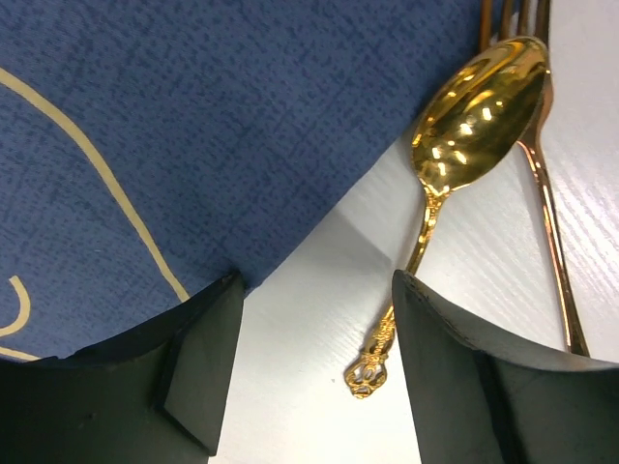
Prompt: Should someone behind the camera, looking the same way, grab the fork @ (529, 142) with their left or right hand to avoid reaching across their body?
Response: Right.

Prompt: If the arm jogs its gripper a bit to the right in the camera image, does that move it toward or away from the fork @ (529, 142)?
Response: Toward.

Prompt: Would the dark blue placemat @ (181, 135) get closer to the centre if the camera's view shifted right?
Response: No.

